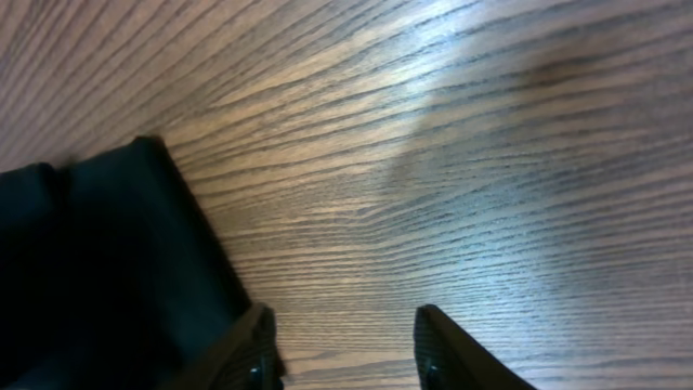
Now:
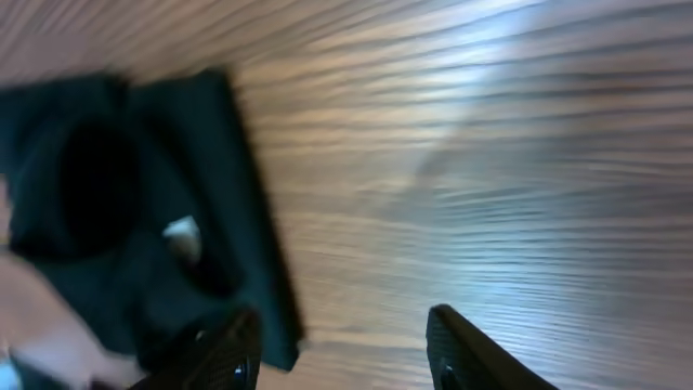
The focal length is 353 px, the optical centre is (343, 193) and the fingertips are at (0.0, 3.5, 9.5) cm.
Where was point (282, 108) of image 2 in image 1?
[210, 160]
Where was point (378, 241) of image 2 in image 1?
[323, 266]
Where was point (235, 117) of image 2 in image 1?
[172, 174]
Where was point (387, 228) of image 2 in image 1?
[328, 252]
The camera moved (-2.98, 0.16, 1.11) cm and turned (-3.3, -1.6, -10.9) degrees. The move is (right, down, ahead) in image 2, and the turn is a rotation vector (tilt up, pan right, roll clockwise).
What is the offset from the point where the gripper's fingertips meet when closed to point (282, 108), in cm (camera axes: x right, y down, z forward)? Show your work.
Match in image 1: (210, 160)
Lens distortion: small
With the camera's turn undone = (210, 160) rotated by (3.3, 1.6, 10.9) degrees = (230, 116)
Parallax in x = 230 − 282 = -52 px
Pixels from centre = 230 − 343 = -113 px
Depth = (focal length × move right − pixels from centre × move ahead) ÷ parallax = (353 × (-2.98) − (-113) × 1.11) ÷ (-52) = (-1051.94 − (-125.43)) ÷ (-52) = -926.51 ÷ (-52) = 17.8 cm
Right of the camera = (x − centre x) × depth ÷ focal length = (282 − 343) × 17.8 ÷ 353 = -3.1 cm
Down from the camera = (y − centre y) × depth ÷ focal length = (108 − 193) × 17.8 ÷ 353 = -4.3 cm
Offset = (right, down, depth) − fingertips = (-3.1, -4.3, 17.8) − (0.0, 3.5, 9.5) = (-3.1, -7.8, 8.3) cm
Between the fingers? no
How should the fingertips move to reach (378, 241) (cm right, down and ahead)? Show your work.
Match in image 1: (323, 266)
Lens distortion: small
With the camera's turn undone = (323, 266) rotated by (3.3, 1.6, 10.9) degrees = (322, 241)
Parallax in x = 322 − 378 = -56 px
Pixels from centre = 322 − 343 = -21 px
Depth = (focal length × move right − pixels from centre × move ahead) ÷ parallax = (353 × (-2.98) − (-21) × 1.11) ÷ (-56) = (-1051.94 − (-23.31)) ÷ (-56) = -1028.63 ÷ (-56) = 18.4 cm
Right of the camera = (x − centre x) × depth ÷ focal length = (378 − 343) × 18.4 ÷ 353 = 1.8 cm
Down from the camera = (y − centre y) × depth ÷ focal length = (241 − 193) × 18.4 ÷ 353 = 2.5 cm
Offset = (right, down, depth) − fingertips = (1.8, 2.5, 18.4) − (0.0, 3.5, 9.5) = (1.8, -1.0, 8.9) cm
Between the fingers? no
